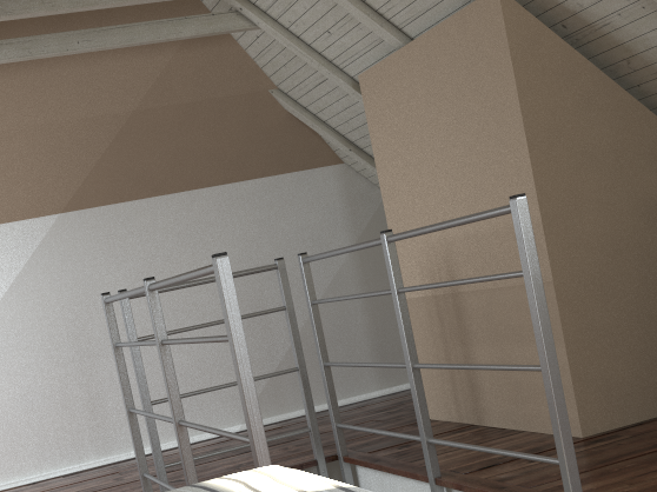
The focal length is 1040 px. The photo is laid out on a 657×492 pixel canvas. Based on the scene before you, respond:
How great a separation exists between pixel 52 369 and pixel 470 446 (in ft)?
8.74

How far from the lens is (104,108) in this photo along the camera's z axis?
5.00 m

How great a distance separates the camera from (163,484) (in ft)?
11.4

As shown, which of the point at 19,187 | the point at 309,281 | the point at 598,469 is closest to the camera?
the point at 598,469

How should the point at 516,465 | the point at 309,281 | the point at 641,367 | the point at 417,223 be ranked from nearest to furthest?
1. the point at 516,465
2. the point at 641,367
3. the point at 309,281
4. the point at 417,223

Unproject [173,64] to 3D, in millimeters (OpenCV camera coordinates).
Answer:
(-748, -870, 5047)

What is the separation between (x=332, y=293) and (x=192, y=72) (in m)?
1.42

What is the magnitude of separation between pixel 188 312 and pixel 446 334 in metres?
1.61

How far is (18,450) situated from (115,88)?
6.02 feet

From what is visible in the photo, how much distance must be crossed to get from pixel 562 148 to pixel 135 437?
1829mm

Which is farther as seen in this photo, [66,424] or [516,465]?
[66,424]

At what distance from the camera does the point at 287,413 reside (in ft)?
18.1

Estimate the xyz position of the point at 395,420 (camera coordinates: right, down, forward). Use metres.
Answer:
(0.30, 0.80, 4.74)

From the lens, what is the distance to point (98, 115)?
16.4 feet

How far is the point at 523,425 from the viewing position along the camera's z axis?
390cm

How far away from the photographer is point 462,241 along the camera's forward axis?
13.4 ft

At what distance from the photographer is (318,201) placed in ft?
18.7

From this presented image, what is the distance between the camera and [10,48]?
14.3 ft

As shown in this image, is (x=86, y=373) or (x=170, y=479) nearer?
(x=170, y=479)

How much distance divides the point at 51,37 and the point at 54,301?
137 cm

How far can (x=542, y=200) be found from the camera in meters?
3.60

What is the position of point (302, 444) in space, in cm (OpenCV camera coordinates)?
(-12, 88, 457)

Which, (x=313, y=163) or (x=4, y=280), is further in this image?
(x=313, y=163)
